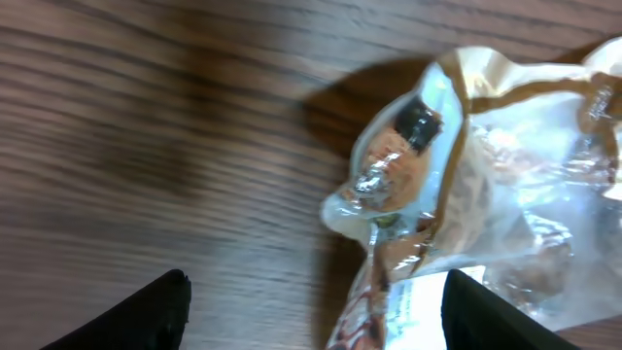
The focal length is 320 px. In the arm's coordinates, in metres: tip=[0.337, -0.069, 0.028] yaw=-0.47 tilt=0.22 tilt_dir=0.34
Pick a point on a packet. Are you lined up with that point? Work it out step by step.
Packet: at (480, 192)
Where the gripper would land: (296, 230)
Error right in the image ≈ 0.062 m
Error up in the image ≈ 0.023 m
Image right, in the arm's axes = (cos(yaw), sin(yaw)) = (cos(-0.47), sin(-0.47)) = (0.892, -0.453)
Image up, in the arm's axes = (-sin(yaw), cos(yaw)) = (0.453, 0.892)
Move = error right × image right + error up × image up = 0.062 × (0.892, -0.453) + 0.023 × (0.453, 0.892) = (0.066, -0.008) m
New position = tip + move = (0.337, -0.069) + (0.066, -0.008) = (0.403, -0.077) m
Distance to move = √(0.066² + (-0.008)²) = 0.066 m
Lined up (within 0.02 m)? 0.066 ≥ 0.02, so no
